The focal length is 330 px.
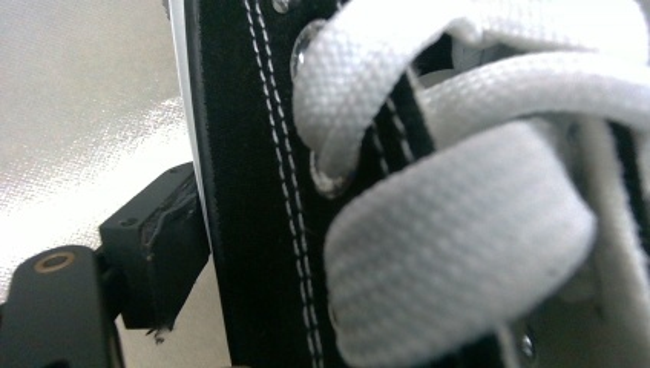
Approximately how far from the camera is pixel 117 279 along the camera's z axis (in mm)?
71

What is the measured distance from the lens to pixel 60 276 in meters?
0.065

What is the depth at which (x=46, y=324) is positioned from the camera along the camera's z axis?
5.5 cm

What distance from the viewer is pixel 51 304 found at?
0.059m

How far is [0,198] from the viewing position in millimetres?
232

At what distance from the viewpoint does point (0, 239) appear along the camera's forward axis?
229mm

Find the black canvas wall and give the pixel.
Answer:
[253, 192]

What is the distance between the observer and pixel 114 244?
72 mm
